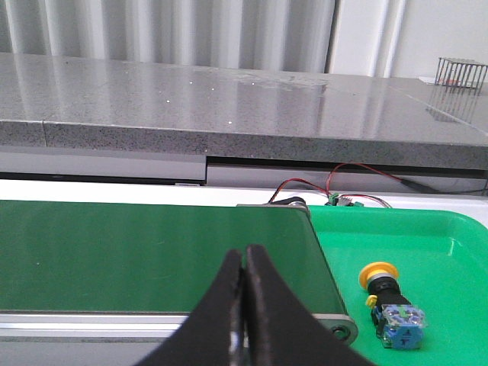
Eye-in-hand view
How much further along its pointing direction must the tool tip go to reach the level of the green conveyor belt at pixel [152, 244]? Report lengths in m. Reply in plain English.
Only counting the approach direction, the green conveyor belt at pixel [152, 244] is forward of the fingertip plane by 0.174 metres.
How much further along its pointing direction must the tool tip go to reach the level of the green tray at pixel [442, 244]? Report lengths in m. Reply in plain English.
Only counting the approach direction, the green tray at pixel [442, 244] is forward of the fingertip plane by 0.279 metres.
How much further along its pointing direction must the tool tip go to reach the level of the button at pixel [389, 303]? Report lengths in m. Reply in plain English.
Only counting the approach direction, the button at pixel [389, 303] is forward of the fingertip plane by 0.157 metres.
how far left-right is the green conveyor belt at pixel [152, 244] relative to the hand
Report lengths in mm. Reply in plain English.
The off-center distance of the green conveyor belt at pixel [152, 244] from the gripper centerline is 76 millimetres to the left.
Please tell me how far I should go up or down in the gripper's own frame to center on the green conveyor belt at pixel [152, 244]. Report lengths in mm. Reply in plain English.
In the gripper's own frame, the vertical correction needed to align with the green conveyor belt at pixel [152, 244] is 92 millimetres down.
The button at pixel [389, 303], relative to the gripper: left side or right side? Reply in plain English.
For alignment with the button at pixel [389, 303], the direction of travel is right.
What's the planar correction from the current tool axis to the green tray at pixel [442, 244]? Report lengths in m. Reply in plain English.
In the end effector's frame, pointing the fingers straight at the green tray at pixel [442, 244] calls for a shift of 0.231 metres to the right and 0.158 metres down.
